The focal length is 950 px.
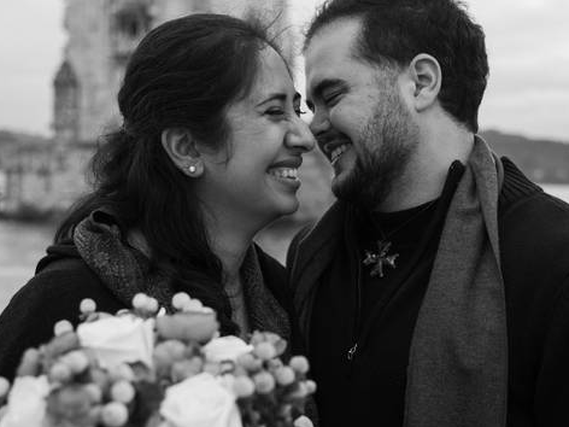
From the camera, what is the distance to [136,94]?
266 cm

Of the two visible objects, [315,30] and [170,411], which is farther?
[315,30]

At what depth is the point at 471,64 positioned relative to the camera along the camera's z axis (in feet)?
9.05

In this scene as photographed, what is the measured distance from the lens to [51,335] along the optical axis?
227cm

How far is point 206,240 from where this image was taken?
2.69 m

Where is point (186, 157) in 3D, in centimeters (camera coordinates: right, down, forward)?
(-27, -15, 266)

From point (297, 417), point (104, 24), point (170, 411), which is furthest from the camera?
point (104, 24)

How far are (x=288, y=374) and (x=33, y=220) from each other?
59.2 metres

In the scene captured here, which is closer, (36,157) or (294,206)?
(294,206)

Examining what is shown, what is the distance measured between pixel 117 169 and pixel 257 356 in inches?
50.8

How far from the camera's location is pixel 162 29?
268 centimetres

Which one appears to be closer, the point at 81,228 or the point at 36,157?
the point at 81,228

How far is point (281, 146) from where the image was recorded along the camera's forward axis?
267 cm

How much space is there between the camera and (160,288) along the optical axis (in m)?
2.44

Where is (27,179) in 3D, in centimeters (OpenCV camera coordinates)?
(-1550, -204, 5826)

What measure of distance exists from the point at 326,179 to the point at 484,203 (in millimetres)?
13914

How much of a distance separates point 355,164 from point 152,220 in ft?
1.92

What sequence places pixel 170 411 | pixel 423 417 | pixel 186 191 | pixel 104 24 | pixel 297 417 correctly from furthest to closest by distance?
pixel 104 24 > pixel 186 191 > pixel 423 417 > pixel 297 417 > pixel 170 411

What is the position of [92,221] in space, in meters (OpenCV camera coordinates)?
(-0.50, 0.02, 2.50)

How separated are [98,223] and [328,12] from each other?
91 cm

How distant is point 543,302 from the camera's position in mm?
2267

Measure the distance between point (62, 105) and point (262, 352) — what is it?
54.0m

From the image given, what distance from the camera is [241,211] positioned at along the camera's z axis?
273 centimetres
